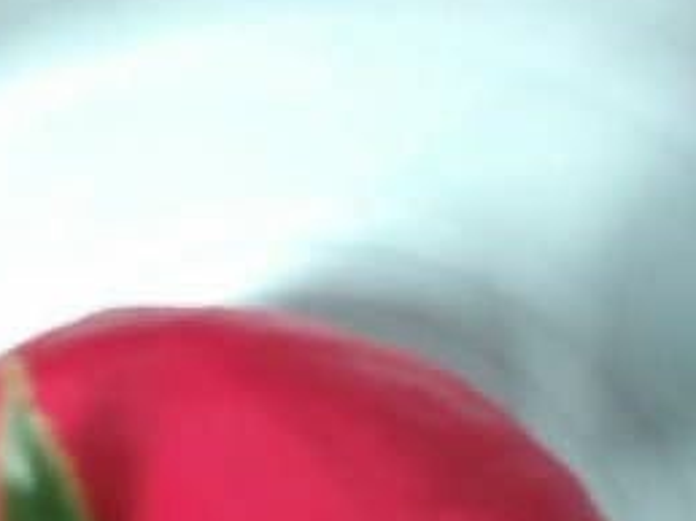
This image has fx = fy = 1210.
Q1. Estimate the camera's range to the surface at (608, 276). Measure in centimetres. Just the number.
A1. 15

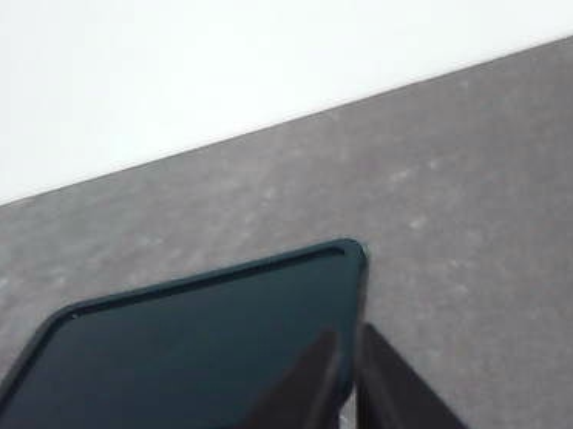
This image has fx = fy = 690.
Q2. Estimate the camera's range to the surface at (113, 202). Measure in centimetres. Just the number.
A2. 76

